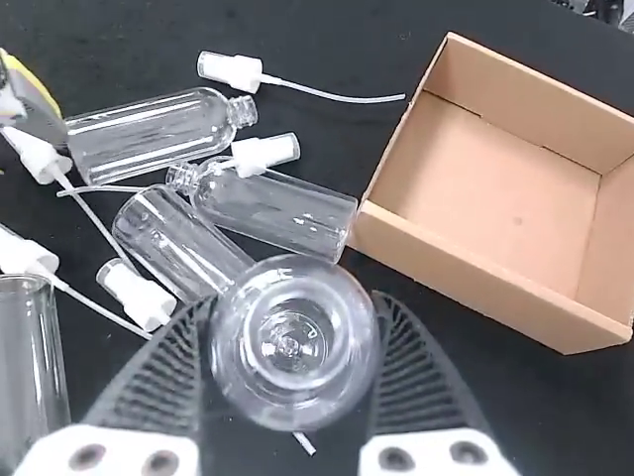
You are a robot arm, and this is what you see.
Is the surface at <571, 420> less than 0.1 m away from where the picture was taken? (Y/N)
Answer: N
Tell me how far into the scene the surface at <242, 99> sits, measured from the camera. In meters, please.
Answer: That's 0.291 m.
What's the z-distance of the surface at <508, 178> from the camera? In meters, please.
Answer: Around 0.304 m.
